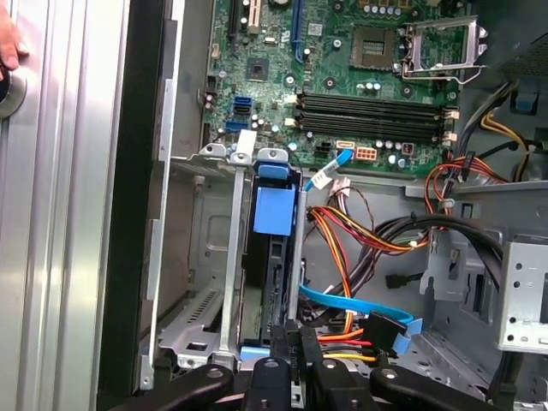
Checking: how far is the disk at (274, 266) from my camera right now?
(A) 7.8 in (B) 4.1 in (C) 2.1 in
(A) 7.8 in
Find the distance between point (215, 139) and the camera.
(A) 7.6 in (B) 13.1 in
(B) 13.1 in
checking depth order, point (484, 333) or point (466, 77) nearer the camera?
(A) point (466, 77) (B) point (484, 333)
(B) point (484, 333)
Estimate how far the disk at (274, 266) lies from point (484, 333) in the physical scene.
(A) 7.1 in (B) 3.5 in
(A) 7.1 in
